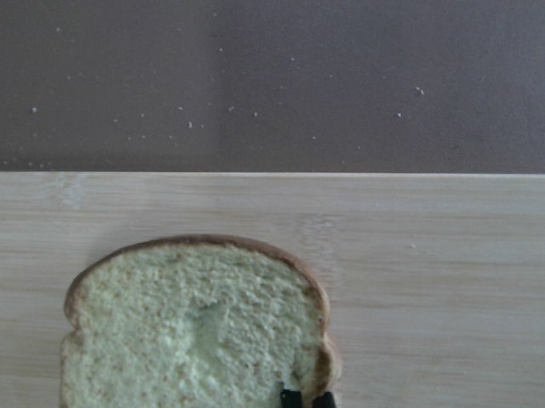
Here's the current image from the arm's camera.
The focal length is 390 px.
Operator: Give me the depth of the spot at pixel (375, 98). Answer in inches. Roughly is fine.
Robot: It's about 7 inches away.
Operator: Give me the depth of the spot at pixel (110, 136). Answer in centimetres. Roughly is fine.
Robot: It's about 19 centimetres away.
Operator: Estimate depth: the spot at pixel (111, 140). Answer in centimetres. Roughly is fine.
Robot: Maybe 19 centimetres.
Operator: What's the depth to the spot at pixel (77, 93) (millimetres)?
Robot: It's roughly 192 millimetres from the lens.
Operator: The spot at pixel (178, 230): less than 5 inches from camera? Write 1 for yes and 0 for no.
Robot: 0
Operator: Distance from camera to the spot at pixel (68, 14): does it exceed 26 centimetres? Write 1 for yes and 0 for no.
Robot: 0
